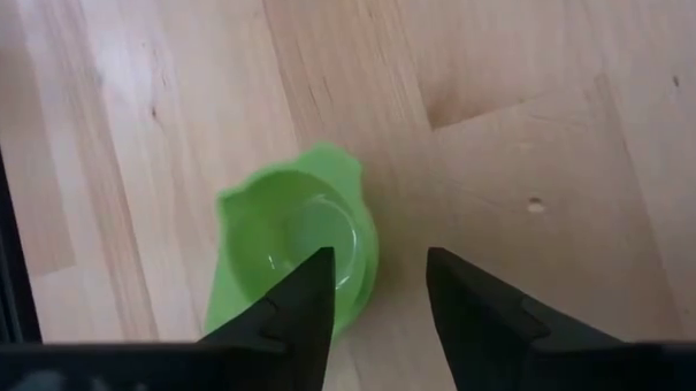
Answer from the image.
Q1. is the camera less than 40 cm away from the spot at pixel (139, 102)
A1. yes

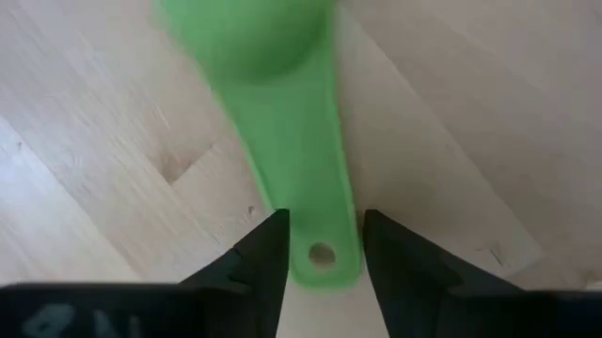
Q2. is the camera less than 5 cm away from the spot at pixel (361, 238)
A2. no

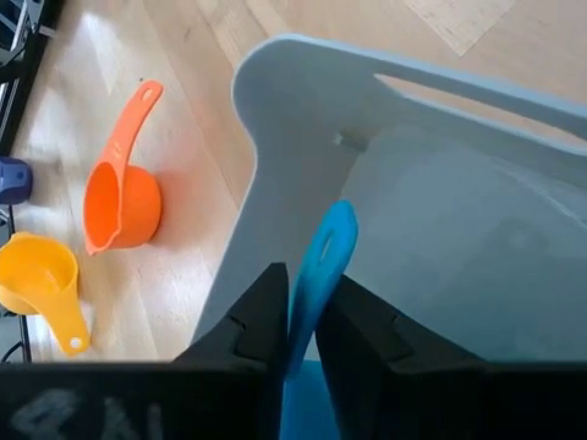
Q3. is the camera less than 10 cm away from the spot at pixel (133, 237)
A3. no

